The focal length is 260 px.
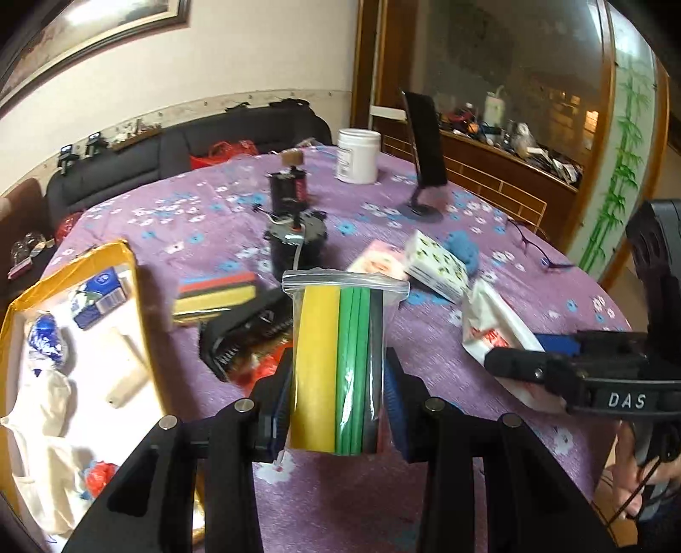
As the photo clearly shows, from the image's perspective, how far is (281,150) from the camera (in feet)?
4.476

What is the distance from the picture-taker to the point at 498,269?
12.00 inches

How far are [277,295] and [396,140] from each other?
1.380 m

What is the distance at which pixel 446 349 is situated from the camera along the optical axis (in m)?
0.208

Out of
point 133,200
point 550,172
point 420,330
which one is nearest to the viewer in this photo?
point 420,330

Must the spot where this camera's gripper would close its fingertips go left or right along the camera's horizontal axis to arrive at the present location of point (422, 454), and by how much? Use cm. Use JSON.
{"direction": "right", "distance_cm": 2.5}

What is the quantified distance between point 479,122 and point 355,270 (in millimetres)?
1197

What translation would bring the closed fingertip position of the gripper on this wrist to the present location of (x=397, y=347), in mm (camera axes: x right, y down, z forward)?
(48, 15, 78)

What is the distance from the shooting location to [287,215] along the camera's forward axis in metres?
0.262

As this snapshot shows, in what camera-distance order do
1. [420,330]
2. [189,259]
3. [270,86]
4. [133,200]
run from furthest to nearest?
[270,86]
[133,200]
[189,259]
[420,330]

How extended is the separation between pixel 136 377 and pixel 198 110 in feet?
5.498

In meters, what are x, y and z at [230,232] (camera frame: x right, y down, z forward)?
(-0.148, -0.073, 0.328)

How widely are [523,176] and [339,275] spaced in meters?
1.027

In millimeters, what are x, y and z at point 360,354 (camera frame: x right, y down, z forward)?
(9, 28, 105)

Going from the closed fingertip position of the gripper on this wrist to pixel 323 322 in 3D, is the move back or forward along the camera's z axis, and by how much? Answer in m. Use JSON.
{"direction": "back", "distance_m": 0.019}

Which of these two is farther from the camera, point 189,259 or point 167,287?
point 189,259

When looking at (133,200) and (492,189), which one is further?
(492,189)

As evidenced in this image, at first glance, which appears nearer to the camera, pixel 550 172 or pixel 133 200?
pixel 133 200

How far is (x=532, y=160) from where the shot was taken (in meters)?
0.718

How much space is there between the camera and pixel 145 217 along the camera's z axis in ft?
1.226

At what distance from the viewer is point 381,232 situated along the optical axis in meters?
0.349

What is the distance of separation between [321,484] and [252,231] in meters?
0.302

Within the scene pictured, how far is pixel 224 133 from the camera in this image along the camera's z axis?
1.171 meters

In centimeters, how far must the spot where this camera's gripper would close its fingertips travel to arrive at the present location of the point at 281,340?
7.5

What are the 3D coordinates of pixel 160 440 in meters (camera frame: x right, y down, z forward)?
(-0.053, 0.046, 0.054)

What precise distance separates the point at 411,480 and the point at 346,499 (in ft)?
0.140

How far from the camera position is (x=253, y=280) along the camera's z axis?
9.13 inches
